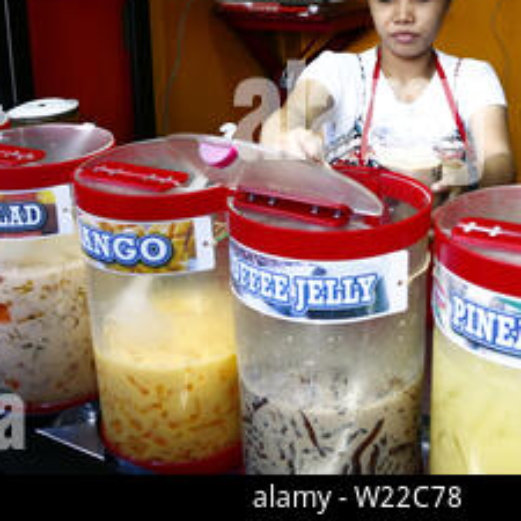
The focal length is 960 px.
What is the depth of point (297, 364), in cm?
114.5
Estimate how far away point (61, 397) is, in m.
1.400
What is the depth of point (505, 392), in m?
1.021
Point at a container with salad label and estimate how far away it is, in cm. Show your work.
Location: (26, 260)
Endpoints: (17, 128), (38, 411)
Size in the image = √((38 − 17)² + (411 − 128)²) = 284 px
True size ≈ 40.2 cm
Distance = focal length × true size / size in the image = 960 × 40.2 / 284 = 135.9 cm
